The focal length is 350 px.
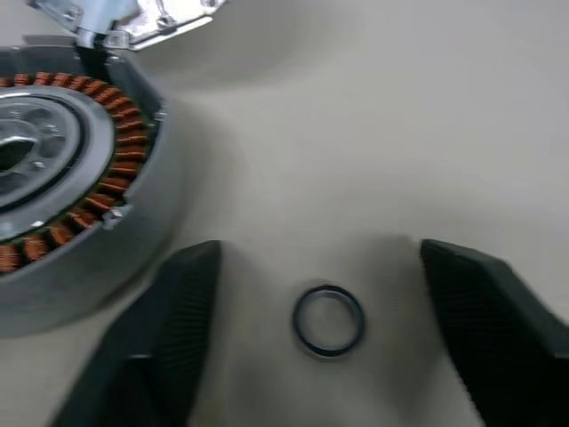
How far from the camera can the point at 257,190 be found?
0.112 metres

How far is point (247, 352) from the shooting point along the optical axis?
0.087 m

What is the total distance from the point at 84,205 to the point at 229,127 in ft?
0.193

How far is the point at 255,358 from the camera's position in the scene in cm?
8.6

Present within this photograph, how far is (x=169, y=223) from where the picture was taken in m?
0.101

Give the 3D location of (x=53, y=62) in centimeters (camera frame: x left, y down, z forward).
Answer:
(7.4, -5.0, 11.4)

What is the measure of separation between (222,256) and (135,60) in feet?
0.222

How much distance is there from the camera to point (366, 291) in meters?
0.096

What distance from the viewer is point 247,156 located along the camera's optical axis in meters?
0.120

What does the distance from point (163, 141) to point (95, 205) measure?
0.023 m

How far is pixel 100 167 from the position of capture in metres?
0.091

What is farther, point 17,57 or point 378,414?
point 17,57

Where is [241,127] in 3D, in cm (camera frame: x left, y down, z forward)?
(1.4, -3.1, 12.7)

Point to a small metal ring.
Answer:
(329, 320)

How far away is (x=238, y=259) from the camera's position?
10.0cm
